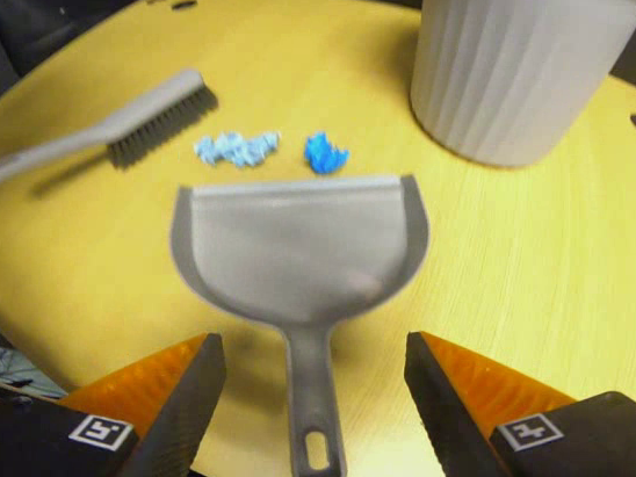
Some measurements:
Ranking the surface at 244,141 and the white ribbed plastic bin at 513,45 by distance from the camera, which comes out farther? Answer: The surface at 244,141
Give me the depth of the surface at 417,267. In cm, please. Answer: 28.4 centimeters
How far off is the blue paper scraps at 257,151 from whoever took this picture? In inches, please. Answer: 13.8 inches
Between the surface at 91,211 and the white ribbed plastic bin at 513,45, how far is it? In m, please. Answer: 0.420 meters
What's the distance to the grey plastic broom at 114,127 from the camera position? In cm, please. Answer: 32.4 centimeters
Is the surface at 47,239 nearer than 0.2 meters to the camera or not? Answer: No
